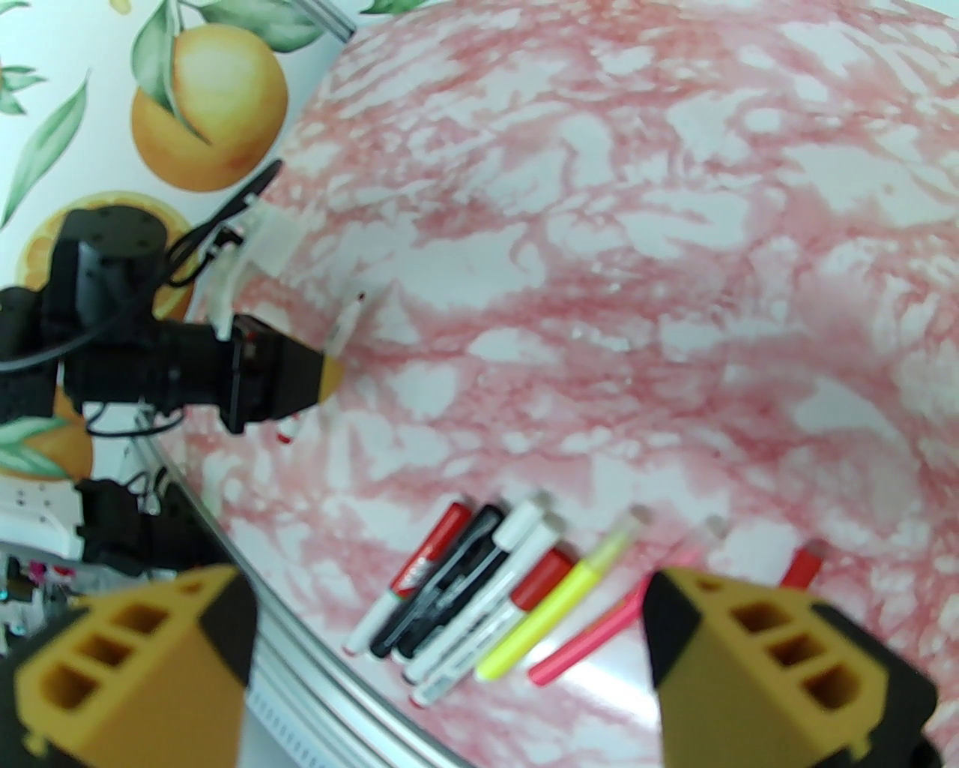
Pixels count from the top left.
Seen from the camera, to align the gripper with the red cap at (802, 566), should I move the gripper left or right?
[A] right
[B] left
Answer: A
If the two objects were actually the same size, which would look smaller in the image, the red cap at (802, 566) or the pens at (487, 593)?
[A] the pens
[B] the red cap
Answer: A
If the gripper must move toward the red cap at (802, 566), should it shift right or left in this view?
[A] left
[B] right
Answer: B
